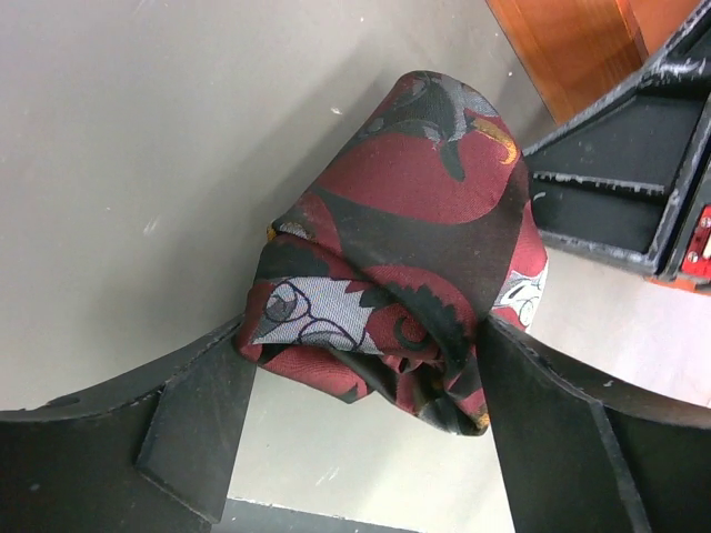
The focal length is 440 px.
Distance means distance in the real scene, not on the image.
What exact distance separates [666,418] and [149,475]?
0.083m

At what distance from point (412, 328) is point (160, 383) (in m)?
0.063

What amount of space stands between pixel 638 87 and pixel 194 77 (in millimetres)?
141

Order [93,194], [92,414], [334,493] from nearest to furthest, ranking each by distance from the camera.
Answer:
[92,414] → [93,194] → [334,493]

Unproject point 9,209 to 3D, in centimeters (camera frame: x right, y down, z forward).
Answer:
(-9.1, -1.5, 11.1)

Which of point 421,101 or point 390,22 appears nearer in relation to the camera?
point 421,101

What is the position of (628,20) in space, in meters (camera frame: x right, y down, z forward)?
(0.096, -0.088, 0.153)

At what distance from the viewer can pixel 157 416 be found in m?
0.079

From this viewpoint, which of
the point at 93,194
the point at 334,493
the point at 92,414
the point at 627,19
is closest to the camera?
the point at 92,414

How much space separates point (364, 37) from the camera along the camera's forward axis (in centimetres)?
15.3

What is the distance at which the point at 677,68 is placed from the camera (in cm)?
13.2

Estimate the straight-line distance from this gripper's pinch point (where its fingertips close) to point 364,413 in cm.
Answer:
6.2

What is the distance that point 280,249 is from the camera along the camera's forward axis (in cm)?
11.9

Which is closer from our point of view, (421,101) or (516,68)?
(421,101)

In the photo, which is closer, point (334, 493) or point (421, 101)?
point (421, 101)

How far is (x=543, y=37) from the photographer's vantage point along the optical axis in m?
0.178

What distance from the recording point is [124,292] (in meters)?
0.129

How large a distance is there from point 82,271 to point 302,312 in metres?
0.065

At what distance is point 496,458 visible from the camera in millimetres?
255

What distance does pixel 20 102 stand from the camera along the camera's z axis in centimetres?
10.7

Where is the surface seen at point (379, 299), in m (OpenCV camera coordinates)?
(0.005, 0.009, 0.116)

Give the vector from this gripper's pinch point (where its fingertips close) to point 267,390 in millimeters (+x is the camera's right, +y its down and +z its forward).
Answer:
(-36, 27, 13)

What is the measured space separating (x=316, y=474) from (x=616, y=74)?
207 millimetres

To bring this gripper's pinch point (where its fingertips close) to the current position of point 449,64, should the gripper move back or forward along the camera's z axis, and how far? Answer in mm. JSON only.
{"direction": "forward", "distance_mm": 27}

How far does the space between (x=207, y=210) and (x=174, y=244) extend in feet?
0.048

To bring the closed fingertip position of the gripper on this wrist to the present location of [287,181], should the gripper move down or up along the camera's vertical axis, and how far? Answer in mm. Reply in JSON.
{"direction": "up", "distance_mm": 49}

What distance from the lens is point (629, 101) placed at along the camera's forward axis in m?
0.146
